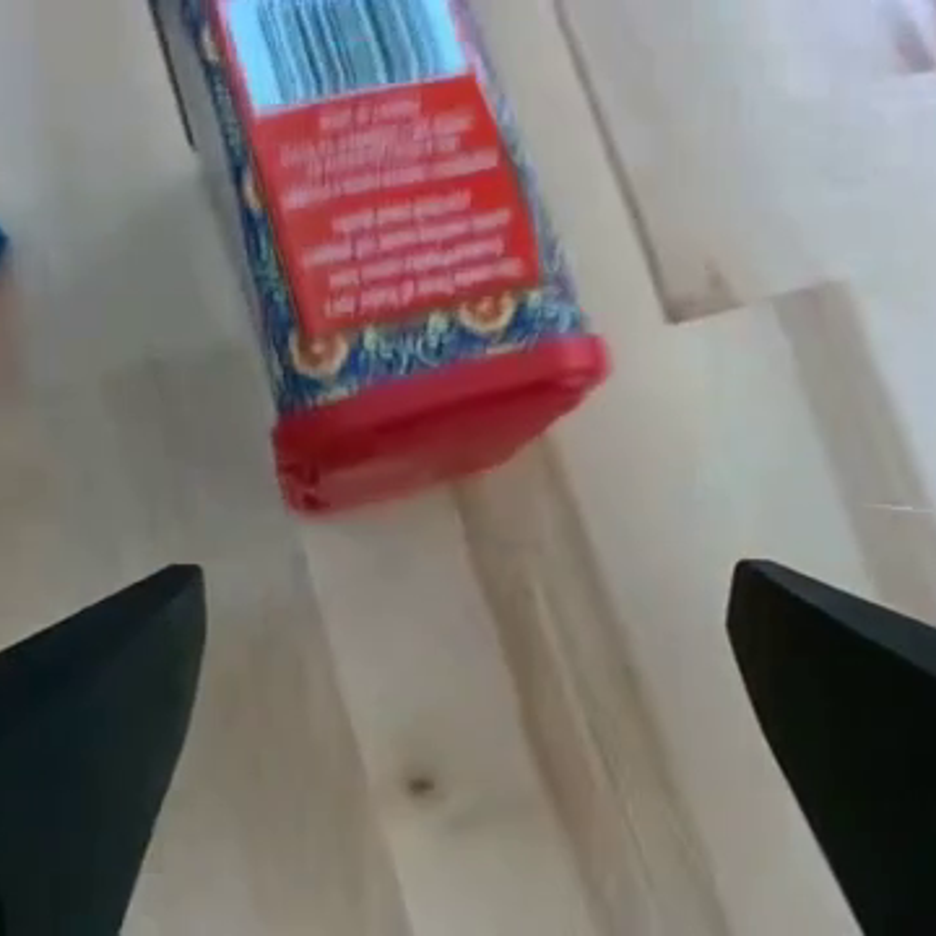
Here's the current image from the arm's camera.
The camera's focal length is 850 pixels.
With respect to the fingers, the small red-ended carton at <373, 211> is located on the left.
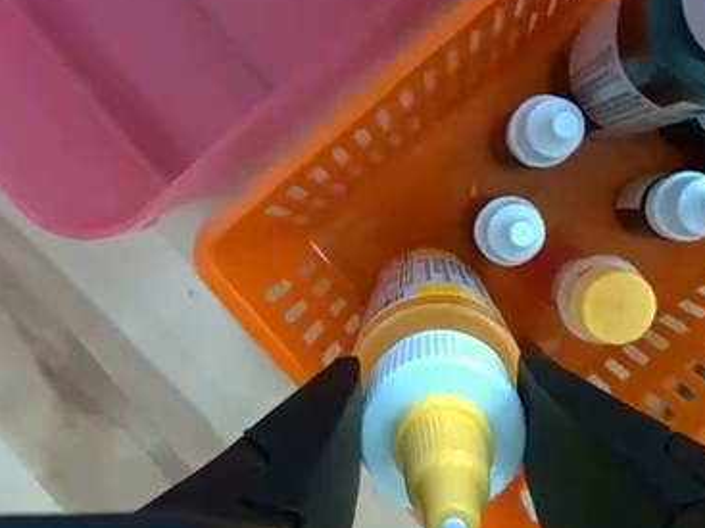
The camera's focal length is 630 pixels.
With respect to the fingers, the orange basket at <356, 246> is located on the left.
